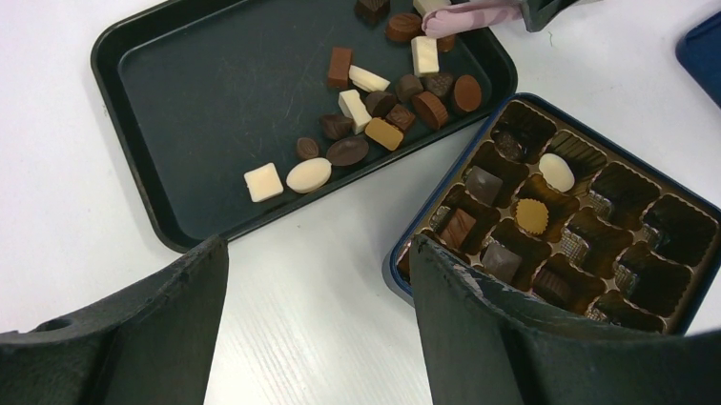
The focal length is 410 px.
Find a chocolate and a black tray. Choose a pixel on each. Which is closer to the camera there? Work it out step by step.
Chocolate: pixel (348, 151), depth ≈ 35.2 cm
Black tray: pixel (211, 64), depth ≈ 40.0 cm
Depths: 35.2 < 40.0
Closer: chocolate
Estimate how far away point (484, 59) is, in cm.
38.3
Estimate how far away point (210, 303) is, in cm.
12.2
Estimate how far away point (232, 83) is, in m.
0.393
